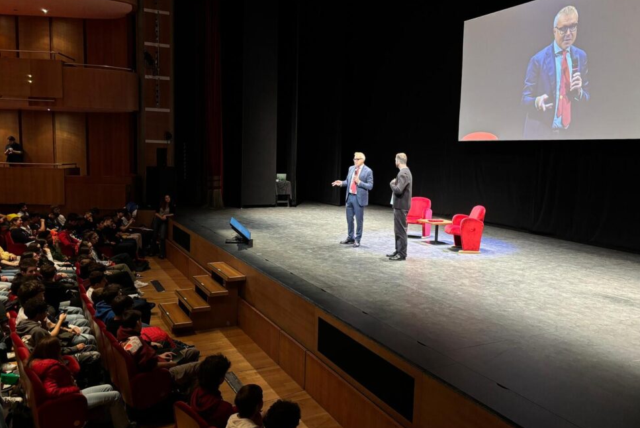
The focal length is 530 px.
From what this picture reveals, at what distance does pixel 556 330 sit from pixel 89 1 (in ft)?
39.5

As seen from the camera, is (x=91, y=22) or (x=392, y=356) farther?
(x=91, y=22)

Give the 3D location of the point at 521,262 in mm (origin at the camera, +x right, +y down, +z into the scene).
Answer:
(2362, 564, 6149)

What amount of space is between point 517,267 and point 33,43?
42.3ft

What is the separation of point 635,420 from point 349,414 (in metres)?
1.73

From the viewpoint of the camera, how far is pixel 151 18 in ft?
39.9

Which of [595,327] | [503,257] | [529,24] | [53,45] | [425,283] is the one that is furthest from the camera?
[53,45]

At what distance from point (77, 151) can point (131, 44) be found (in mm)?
3070

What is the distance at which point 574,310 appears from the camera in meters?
4.25

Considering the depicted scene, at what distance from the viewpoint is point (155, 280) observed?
7.57 m

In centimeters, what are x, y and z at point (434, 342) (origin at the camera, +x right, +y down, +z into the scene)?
(74, 83, 340)

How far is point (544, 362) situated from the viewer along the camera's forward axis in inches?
124

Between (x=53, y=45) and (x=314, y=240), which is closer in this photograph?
(x=314, y=240)

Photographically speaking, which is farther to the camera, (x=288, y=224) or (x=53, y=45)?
(x=53, y=45)

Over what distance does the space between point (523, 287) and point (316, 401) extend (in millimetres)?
2284

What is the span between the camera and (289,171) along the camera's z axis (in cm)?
1139

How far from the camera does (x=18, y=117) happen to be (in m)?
13.3

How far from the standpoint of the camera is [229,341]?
17.2ft

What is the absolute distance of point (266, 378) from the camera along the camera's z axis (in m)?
4.37

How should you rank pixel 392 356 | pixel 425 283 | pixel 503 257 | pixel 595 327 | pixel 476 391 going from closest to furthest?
pixel 476 391
pixel 392 356
pixel 595 327
pixel 425 283
pixel 503 257

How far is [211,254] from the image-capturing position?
690cm

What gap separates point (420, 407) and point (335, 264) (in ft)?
9.27

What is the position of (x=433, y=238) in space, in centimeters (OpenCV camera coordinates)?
(168, 37, 775)
